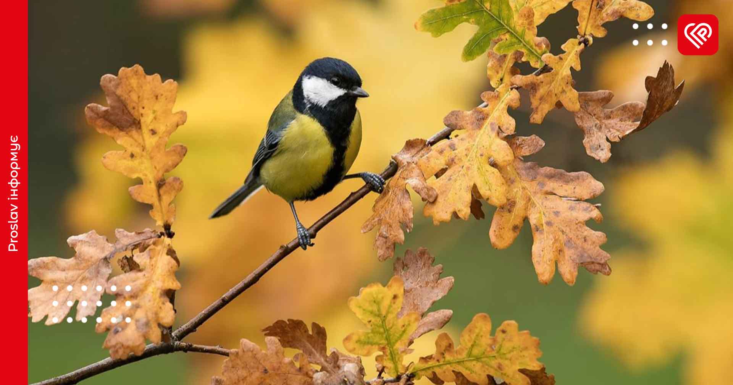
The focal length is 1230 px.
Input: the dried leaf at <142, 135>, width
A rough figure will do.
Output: around 51 millimetres
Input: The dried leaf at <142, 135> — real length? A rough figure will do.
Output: around 92 millimetres
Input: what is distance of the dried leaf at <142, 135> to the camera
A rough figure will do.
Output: around 699 millimetres
